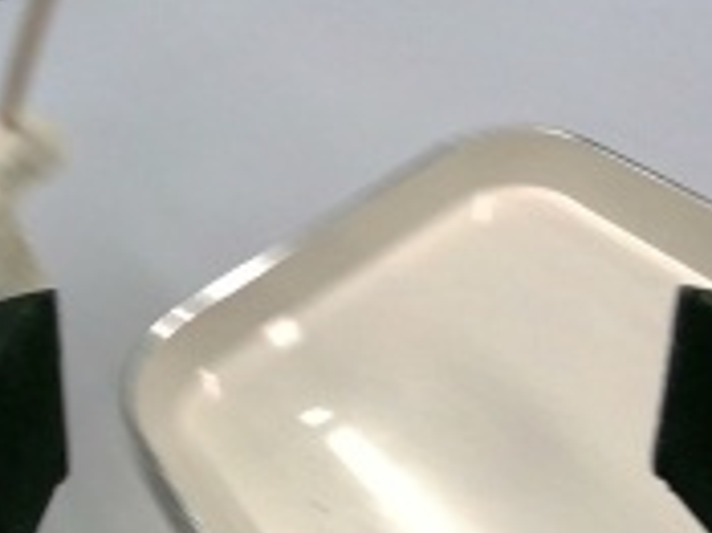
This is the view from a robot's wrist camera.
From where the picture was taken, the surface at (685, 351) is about 3.9 inches away.
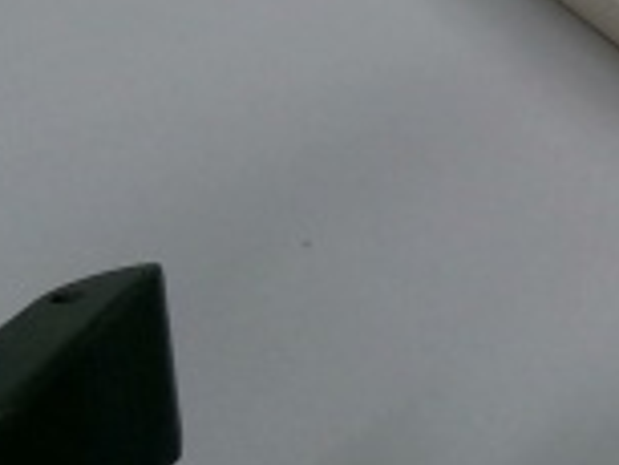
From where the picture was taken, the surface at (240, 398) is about 5.5 inches away.
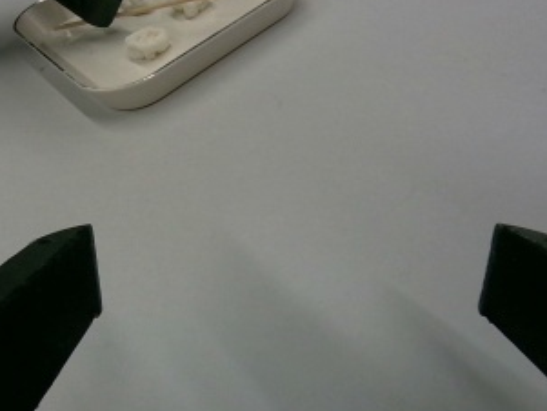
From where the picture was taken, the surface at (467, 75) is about 7.3 inches away.
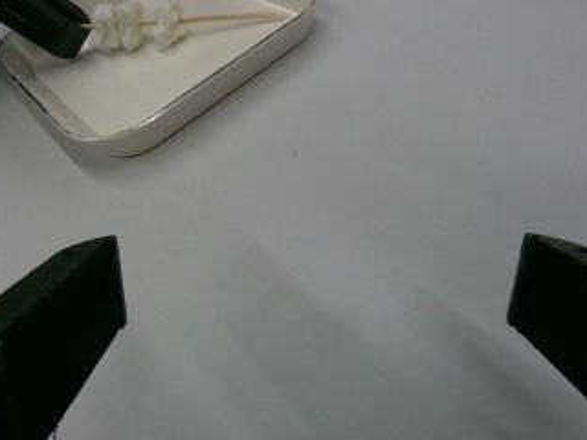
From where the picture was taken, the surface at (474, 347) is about 4.5 inches away.
